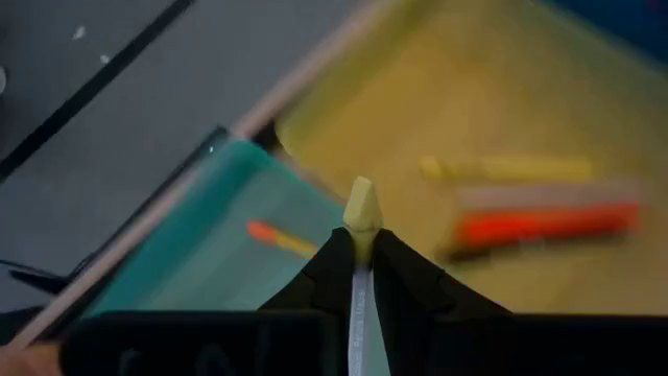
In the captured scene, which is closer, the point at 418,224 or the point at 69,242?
the point at 418,224

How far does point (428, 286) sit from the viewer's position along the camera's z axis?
0.069 meters

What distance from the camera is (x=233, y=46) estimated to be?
1176mm

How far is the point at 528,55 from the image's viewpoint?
275mm

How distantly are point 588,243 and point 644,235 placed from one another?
1.57 inches

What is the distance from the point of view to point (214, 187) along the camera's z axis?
0.271 meters

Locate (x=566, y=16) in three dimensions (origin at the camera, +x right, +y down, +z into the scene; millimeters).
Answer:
(188, -143, 273)

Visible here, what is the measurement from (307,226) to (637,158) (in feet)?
0.849

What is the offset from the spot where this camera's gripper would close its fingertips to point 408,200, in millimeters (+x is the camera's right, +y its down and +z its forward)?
(47, -12, 159)

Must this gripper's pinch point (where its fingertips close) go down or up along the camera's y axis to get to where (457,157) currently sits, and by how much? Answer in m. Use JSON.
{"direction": "up", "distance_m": 0.046}

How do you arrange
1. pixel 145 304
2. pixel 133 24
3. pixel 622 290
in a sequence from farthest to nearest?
pixel 133 24, pixel 145 304, pixel 622 290

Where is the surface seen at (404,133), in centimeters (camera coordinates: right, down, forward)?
(5.6, -4.8, 27.6)

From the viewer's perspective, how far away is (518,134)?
267 millimetres

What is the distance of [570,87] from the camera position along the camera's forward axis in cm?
26.8

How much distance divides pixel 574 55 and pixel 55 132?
1.552 meters

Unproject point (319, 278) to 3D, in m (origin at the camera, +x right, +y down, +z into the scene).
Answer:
(-0.004, 0.019, 0.072)

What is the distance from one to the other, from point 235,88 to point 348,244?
46.37 inches

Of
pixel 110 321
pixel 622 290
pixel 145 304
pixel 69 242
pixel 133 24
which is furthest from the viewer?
pixel 133 24

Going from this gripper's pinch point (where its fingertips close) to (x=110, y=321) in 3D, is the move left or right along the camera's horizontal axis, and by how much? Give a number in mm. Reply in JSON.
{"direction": "left", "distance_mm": 34}

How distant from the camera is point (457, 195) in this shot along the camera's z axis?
264mm

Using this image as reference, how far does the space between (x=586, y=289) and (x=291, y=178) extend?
23.8 centimetres

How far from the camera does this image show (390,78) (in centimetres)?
28.4

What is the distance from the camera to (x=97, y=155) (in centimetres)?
118.5

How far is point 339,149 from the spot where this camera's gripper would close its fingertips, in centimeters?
17.9

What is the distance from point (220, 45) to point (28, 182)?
2.791 ft

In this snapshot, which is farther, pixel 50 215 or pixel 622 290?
pixel 50 215

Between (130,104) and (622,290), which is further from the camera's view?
(130,104)
